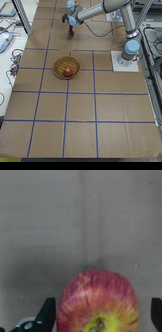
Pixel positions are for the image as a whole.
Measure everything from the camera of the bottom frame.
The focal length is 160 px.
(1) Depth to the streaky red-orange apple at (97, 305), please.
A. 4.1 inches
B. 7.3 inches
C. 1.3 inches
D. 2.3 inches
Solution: A
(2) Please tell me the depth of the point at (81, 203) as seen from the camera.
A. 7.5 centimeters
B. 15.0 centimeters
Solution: B
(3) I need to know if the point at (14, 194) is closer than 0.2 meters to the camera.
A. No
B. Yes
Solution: B
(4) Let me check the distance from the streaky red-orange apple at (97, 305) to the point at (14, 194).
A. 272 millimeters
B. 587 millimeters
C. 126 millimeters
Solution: C
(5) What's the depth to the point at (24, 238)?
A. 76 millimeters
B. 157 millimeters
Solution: B
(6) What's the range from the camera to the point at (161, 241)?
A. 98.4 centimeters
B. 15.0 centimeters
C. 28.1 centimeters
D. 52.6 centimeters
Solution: B
